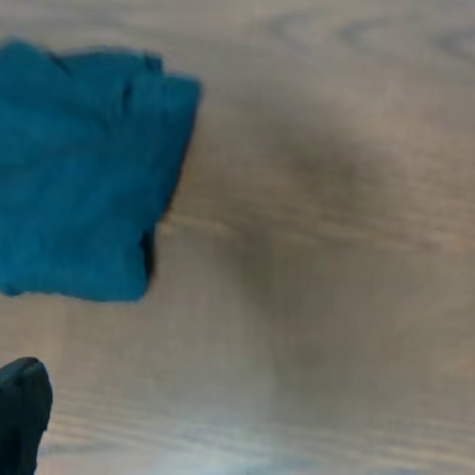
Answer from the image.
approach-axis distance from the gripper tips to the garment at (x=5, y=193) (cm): 29.4
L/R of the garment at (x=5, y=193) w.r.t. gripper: left
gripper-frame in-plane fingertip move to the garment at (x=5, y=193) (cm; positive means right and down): [-22.8, 8.8]
